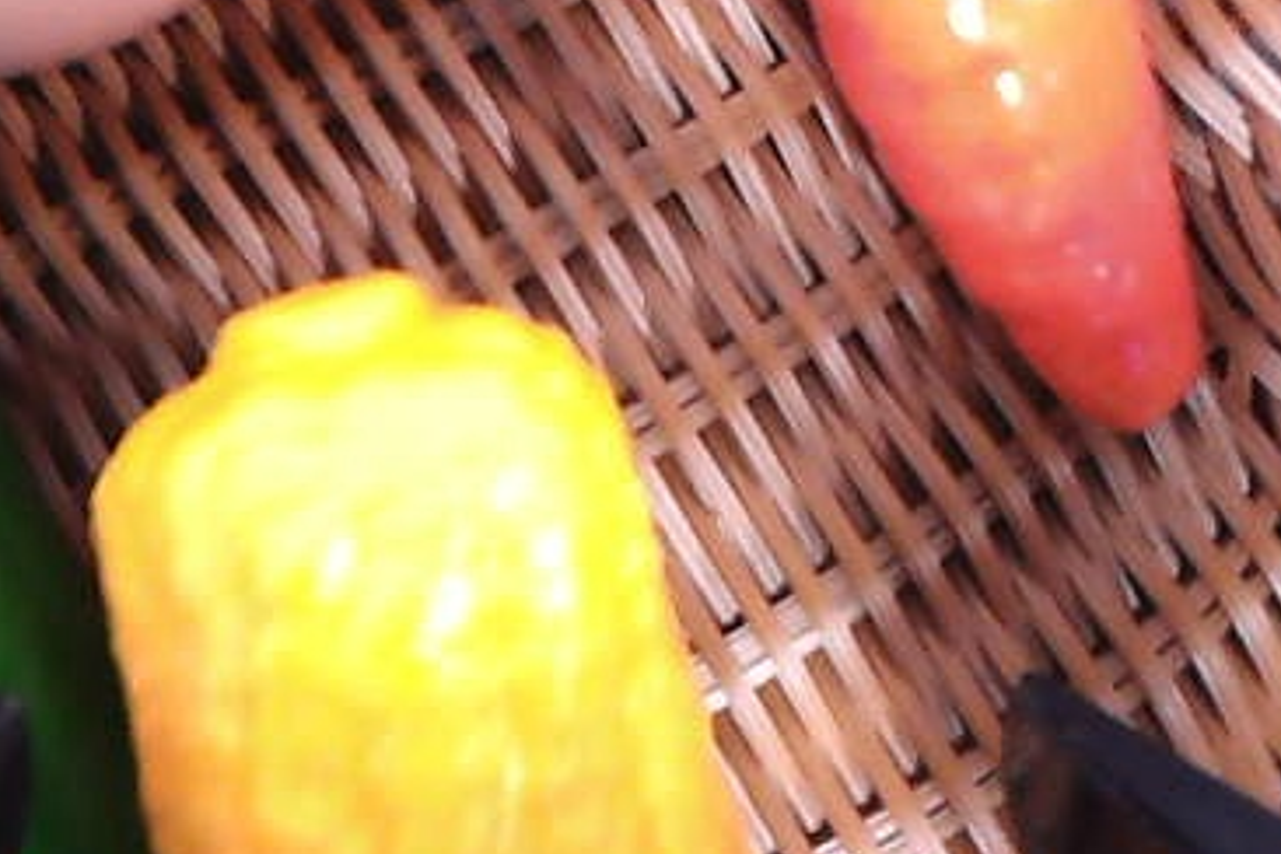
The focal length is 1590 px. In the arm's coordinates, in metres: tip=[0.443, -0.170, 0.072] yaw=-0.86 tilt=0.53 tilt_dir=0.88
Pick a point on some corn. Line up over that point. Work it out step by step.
Corn: at (446, 743)
Spot straight below the gripper: (536, 726)
Error right in the image: about -0.004 m
Error up in the image: about 0.000 m
Image right, in the arm's axes = (cos(yaw), sin(yaw)) = (cos(-0.86), sin(-0.86)) = (0.652, -0.758)
Image up, in the arm's axes = (-sin(yaw), cos(yaw)) = (0.758, 0.652)
Move = error right * image right + error up * image up = -0.004 * (0.652, -0.758) + 0.000 * (0.758, 0.652) = (-0.003, 0.003) m
Goal = tip + move = (0.443, -0.170) + (-0.003, 0.003) = (0.440, -0.167) m
Length of the move = sqrt((-0.003)^2 + 0.003^2) = 0.004 m
Already lined up (within 0.02 m)? 0.004 < 0.02, so yes
